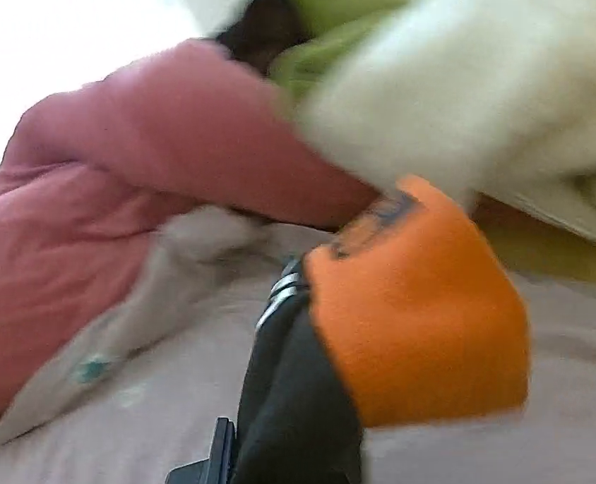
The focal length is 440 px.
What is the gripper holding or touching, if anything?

It appears to be holding an orange piece of fabric with a dark patch.

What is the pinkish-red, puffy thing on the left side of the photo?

Bedding or a soft fabric item

In terms of distance to the camera, which is greater: the surface at (x=336, y=204) or the white fluffy garment at (x=529, y=104)?

The surface at (x=336, y=204).

Distance of the surface at (x=75, y=465) from the lens (m)?

Roughly 0.316 metres.

How far is the white fluffy garment at (x=529, y=104) located from the surface at (x=166, y=85) (m)?

Roughly 0.330 metres.

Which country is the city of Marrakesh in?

Morocco

Camera-to-surface at (x=97, y=266) range (m)?

Roughly 0.477 metres.

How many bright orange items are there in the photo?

One

